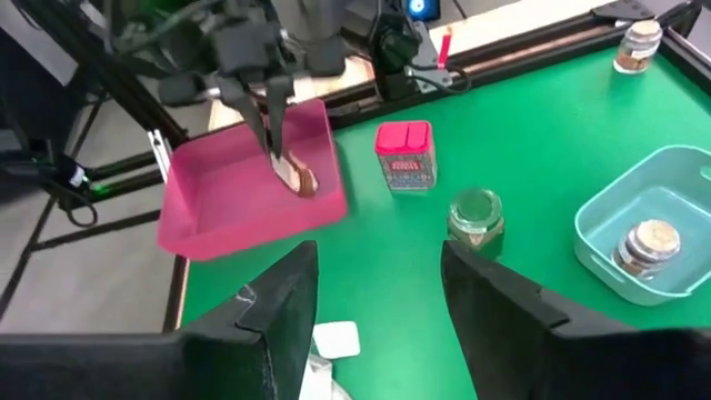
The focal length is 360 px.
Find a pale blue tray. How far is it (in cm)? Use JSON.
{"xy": [660, 190], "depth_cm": 38.9}
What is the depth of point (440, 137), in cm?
52.7
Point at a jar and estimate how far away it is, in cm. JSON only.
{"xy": [636, 51], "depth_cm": 47.2}
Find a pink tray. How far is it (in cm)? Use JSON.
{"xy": [233, 210], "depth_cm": 53.9}
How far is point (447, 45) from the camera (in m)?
0.598
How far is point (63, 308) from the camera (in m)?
1.609
